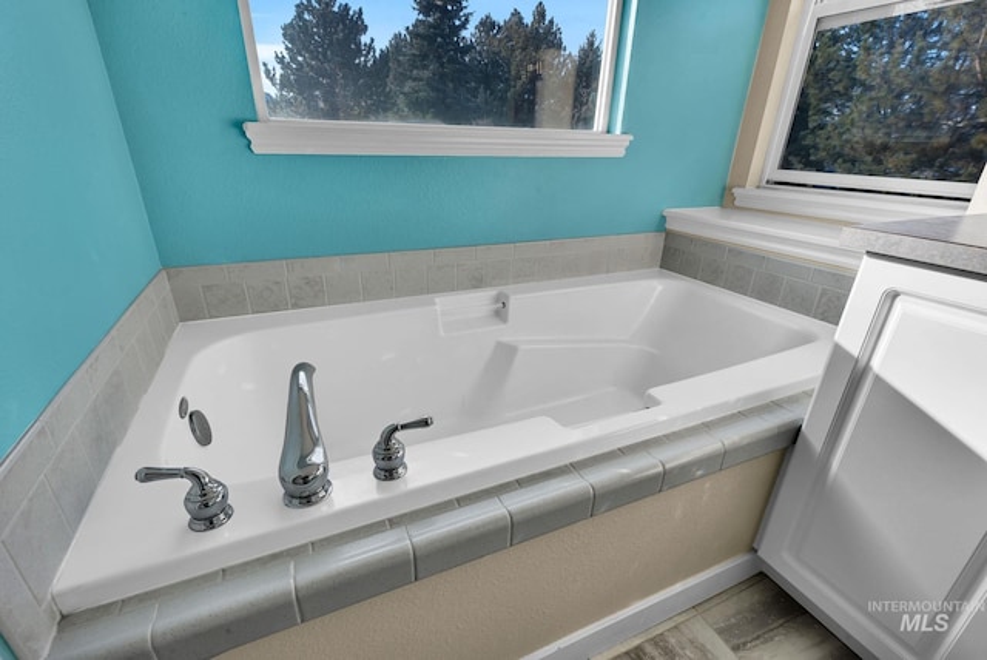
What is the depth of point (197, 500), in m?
0.618
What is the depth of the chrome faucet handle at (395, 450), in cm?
71.2
